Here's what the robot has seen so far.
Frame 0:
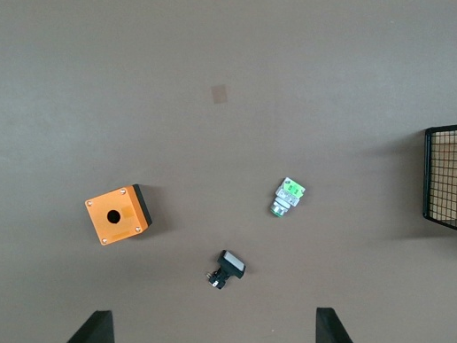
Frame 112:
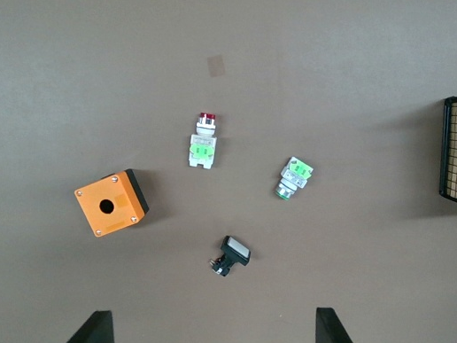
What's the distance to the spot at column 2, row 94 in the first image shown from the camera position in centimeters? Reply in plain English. Approximately 60 centimetres.
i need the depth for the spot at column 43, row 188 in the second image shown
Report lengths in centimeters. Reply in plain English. Depth: 56 centimetres.
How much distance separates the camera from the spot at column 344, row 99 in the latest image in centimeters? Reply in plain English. That's 53 centimetres.
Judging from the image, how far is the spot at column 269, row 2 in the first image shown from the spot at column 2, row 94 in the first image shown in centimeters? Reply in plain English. Around 47 centimetres, point to point.
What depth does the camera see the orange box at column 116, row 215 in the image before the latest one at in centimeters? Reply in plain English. The orange box at column 116, row 215 in the image before the latest one sits about 55 centimetres away.
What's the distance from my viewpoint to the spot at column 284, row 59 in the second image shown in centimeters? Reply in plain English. Estimated at 52 centimetres.
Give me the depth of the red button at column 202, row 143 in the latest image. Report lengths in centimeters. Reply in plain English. 52 centimetres from the camera.
